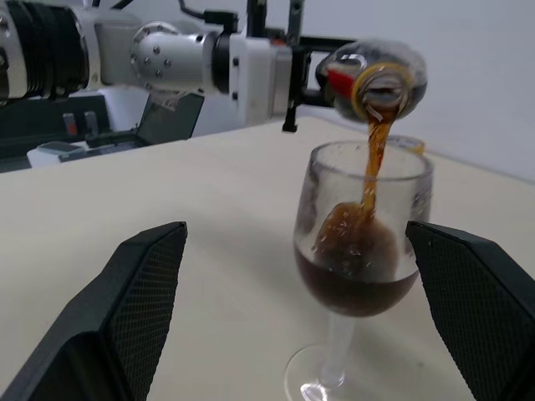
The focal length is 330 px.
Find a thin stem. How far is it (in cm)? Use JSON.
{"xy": [337, 350], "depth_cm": 22.4}
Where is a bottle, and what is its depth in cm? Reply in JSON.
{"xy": [379, 74], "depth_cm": 17.0}
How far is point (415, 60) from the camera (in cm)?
16.9
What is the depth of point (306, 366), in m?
0.25
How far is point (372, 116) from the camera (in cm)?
18.0
